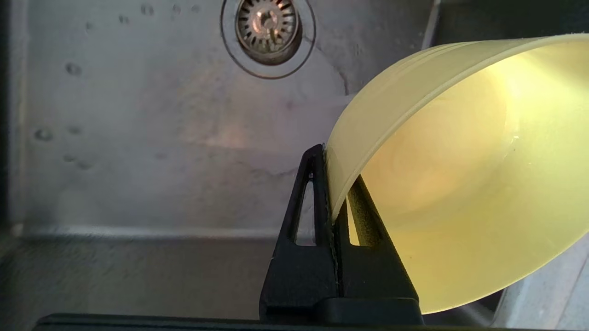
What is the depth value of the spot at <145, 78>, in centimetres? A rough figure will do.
31 centimetres.
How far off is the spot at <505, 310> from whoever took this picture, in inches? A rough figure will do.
13 inches.
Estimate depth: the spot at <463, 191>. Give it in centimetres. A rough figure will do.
16 centimetres.
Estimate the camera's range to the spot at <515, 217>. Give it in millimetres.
143 millimetres.
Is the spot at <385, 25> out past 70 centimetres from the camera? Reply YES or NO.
NO.
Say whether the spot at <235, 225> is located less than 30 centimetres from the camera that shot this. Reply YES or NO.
NO.
